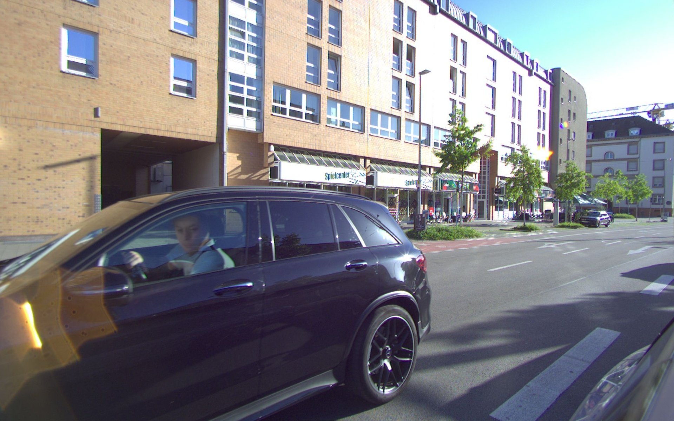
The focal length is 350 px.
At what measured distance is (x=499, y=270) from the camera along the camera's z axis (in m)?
8.52

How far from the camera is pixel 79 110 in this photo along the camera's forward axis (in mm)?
13641

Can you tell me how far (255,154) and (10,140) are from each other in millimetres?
9941

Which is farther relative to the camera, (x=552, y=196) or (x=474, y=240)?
(x=552, y=196)

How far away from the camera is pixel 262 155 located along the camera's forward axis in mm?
19506

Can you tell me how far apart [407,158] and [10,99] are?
73.6 ft

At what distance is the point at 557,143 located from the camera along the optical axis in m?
46.8

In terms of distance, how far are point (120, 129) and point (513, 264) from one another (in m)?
15.4

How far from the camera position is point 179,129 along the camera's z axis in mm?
16052

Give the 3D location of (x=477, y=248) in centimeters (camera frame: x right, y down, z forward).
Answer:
(559, 157, 1337)

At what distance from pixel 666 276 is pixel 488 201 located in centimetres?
3077

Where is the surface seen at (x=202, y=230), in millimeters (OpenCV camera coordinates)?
(-747, 134, 2008)

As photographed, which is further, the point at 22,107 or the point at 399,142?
the point at 399,142

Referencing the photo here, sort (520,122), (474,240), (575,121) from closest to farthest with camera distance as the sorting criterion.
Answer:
(474,240), (520,122), (575,121)

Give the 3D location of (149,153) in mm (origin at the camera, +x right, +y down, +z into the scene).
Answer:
(-11870, -3321, 22532)

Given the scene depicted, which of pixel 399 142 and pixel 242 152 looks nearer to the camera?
pixel 242 152

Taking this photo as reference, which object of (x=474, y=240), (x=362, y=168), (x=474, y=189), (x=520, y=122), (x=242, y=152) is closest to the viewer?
(x=474, y=240)

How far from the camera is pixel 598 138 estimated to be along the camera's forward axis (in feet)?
236

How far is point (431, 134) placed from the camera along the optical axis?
2879 cm

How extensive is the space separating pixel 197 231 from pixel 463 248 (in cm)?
1305

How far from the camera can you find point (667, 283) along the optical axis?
7.08 m

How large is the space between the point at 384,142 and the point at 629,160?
7025 centimetres

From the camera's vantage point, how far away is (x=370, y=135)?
2412 cm
